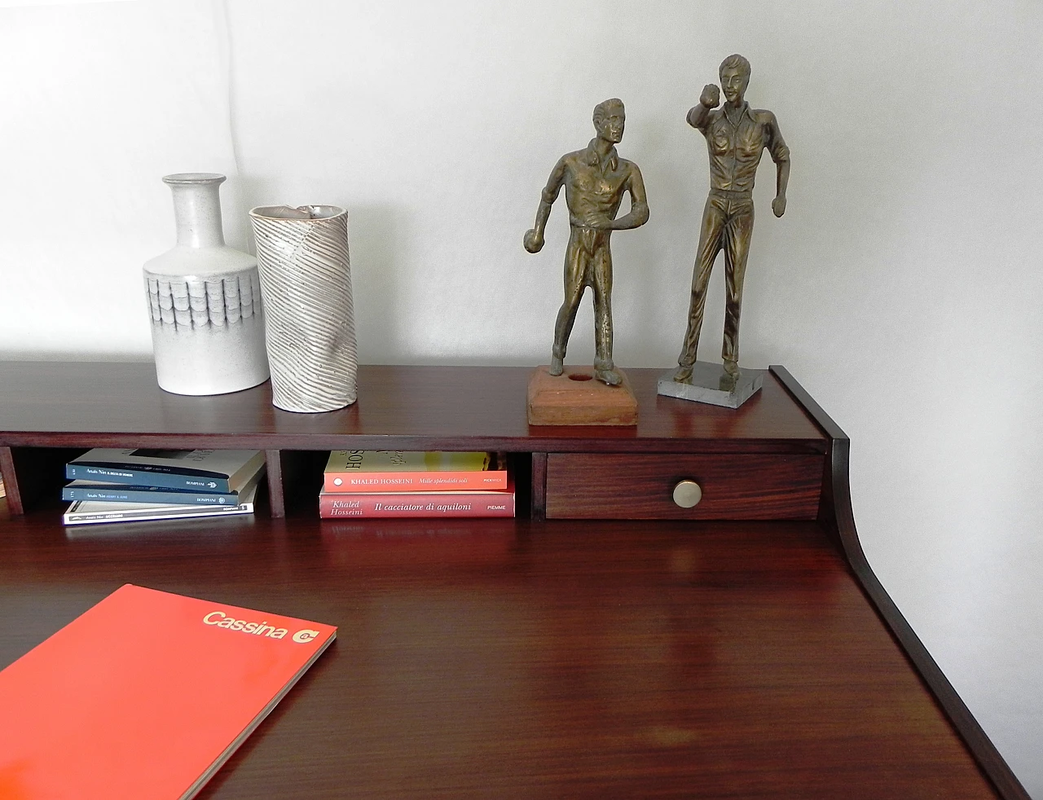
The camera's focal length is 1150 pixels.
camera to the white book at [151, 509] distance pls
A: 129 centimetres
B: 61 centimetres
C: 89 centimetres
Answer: A: 129 centimetres
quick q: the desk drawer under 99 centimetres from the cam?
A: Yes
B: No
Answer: B: No
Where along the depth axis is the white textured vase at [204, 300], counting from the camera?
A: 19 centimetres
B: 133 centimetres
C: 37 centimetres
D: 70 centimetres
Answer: B: 133 centimetres
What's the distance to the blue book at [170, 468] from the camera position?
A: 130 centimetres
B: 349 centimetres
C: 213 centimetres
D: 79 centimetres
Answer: A: 130 centimetres
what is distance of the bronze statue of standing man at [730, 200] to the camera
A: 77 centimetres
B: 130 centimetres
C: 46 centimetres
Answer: B: 130 centimetres
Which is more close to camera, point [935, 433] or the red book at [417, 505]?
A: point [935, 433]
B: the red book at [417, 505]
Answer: B: the red book at [417, 505]
